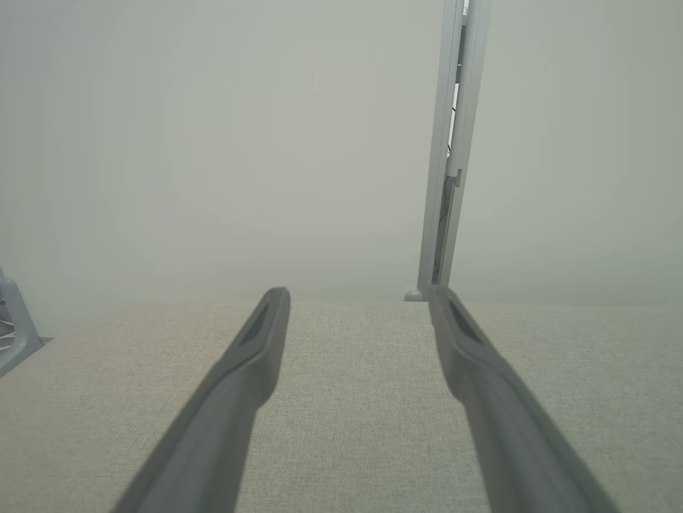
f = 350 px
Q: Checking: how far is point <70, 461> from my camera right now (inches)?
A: Looks like 9.9 inches.
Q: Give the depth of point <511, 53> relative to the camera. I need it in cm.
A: Approximately 62.4 centimetres.
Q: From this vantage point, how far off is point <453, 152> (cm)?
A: Maybe 69.2 centimetres.
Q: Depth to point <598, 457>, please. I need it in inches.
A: The camera is 9.2 inches from point <598, 457>.
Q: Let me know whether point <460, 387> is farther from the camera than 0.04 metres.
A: Yes
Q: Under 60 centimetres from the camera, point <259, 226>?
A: No
